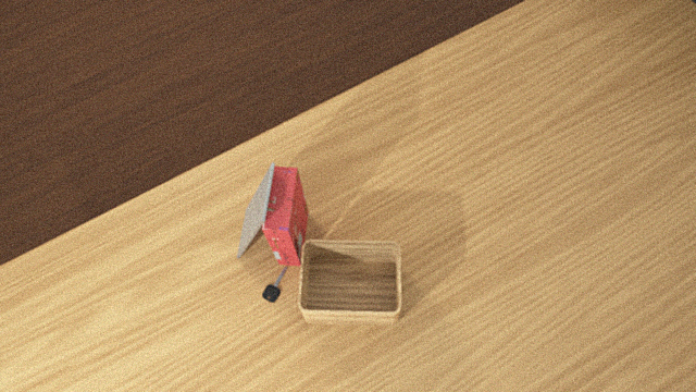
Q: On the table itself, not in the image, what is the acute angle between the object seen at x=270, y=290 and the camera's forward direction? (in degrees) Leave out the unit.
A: 31
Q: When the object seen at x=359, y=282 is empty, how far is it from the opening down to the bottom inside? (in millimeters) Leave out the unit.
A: 70
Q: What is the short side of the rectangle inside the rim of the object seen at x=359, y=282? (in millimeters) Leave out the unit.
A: 93
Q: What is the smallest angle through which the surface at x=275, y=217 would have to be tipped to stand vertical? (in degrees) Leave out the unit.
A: 90
